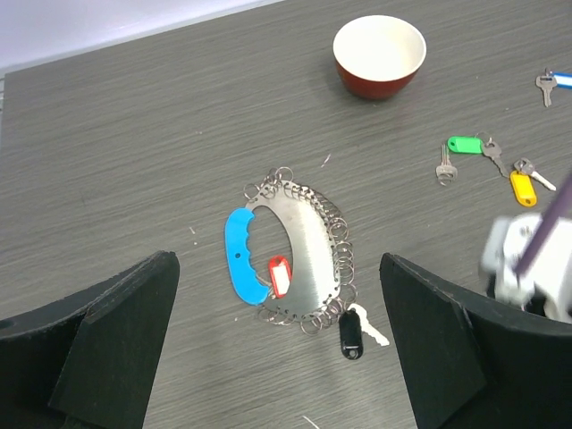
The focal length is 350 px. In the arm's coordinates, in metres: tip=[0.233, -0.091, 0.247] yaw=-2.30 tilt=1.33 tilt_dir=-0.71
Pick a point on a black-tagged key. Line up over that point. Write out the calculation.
Black-tagged key: at (350, 326)
Spot straight below the gripper: (298, 334)
Error right in the image ≈ 0.053 m
Error up in the image ≈ 0.006 m
Image right, in the arm's axes = (cos(yaw), sin(yaw)) = (cos(-2.30), sin(-2.30)) = (-0.666, -0.746)
Image up, in the arm's axes = (-sin(yaw), cos(yaw)) = (0.746, -0.666)
Move = error right · image right + error up · image up = 0.053 · (-0.666, -0.746) + 0.006 · (0.746, -0.666) = (-0.031, -0.044) m
Goal = tip + move = (0.233, -0.091) + (-0.031, -0.044) = (0.202, -0.135) m
Distance to move = √((-0.031)² + (-0.044)²) = 0.054 m
Already lined up (within 0.02 m)? 0.054 ≥ 0.02, so no
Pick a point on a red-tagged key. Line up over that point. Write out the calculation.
Red-tagged key: at (279, 267)
Spot straight below the gripper: (298, 334)
Error right in the image ≈ -0.019 m
Error up in the image ≈ 0.070 m
Image right, in the arm's axes = (cos(yaw), sin(yaw)) = (cos(-2.30), sin(-2.30)) = (-0.666, -0.746)
Image up, in the arm's axes = (-sin(yaw), cos(yaw)) = (0.746, -0.666)
Move = error right · image right + error up · image up = -0.019 · (-0.666, -0.746) + 0.070 · (0.746, -0.666) = (0.065, -0.032) m
Goal = tip + move = (0.233, -0.091) + (0.065, -0.032) = (0.298, -0.123) m
Distance to move = √(0.065² + (-0.032)²) = 0.072 m
Already lined up (within 0.02 m)? 0.072 ≥ 0.02, so no
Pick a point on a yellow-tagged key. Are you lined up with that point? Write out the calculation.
Yellow-tagged key: at (525, 194)
Spot straight below the gripper: (298, 334)
Error right in the image ≈ 0.268 m
Error up in the image ≈ 0.151 m
Image right, in the arm's axes = (cos(yaw), sin(yaw)) = (cos(-2.30), sin(-2.30)) = (-0.666, -0.746)
Image up, in the arm's axes = (-sin(yaw), cos(yaw)) = (0.746, -0.666)
Move = error right · image right + error up · image up = 0.268 · (-0.666, -0.746) + 0.151 · (0.746, -0.666) = (-0.066, -0.300) m
Goal = tip + move = (0.233, -0.091) + (-0.066, -0.300) = (0.167, -0.391) m
Distance to move = √((-0.066)² + (-0.300)²) = 0.307 m
Lined up (within 0.02 m)? 0.307 ≥ 0.02, so no
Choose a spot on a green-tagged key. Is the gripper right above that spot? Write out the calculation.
Green-tagged key: at (459, 145)
Spot straight below the gripper: (298, 334)
Error right in the image ≈ 0.206 m
Error up in the image ≈ 0.221 m
Image right, in the arm's axes = (cos(yaw), sin(yaw)) = (cos(-2.30), sin(-2.30)) = (-0.666, -0.746)
Image up, in the arm's axes = (-sin(yaw), cos(yaw)) = (0.746, -0.666)
Move = error right · image right + error up · image up = 0.206 · (-0.666, -0.746) + 0.221 · (0.746, -0.666) = (0.028, -0.301) m
Goal = tip + move = (0.233, -0.091) + (0.028, -0.301) = (0.261, -0.392) m
Distance to move = √(0.028² + (-0.301)²) = 0.302 m
Lined up (within 0.02 m)? 0.302 ≥ 0.02, so no
